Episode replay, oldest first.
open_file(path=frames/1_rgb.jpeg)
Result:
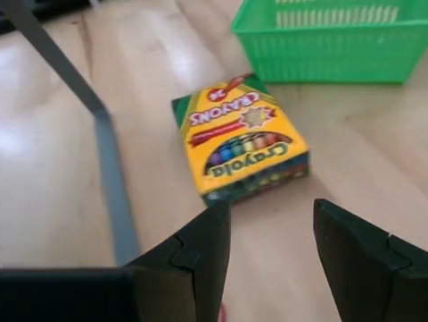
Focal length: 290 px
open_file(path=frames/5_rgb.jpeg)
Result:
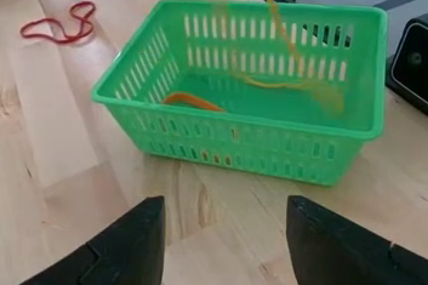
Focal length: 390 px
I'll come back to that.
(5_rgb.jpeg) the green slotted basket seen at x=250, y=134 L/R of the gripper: Right
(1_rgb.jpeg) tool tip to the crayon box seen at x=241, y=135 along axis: 0.092 m
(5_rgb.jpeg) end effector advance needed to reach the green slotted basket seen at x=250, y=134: 0.095 m
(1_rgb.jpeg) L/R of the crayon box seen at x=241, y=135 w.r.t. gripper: Left
